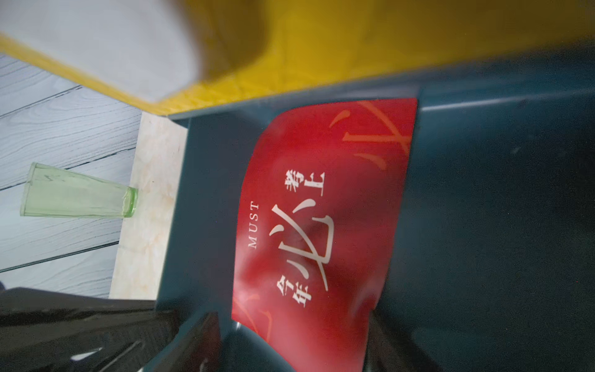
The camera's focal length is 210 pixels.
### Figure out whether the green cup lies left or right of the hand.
Left.

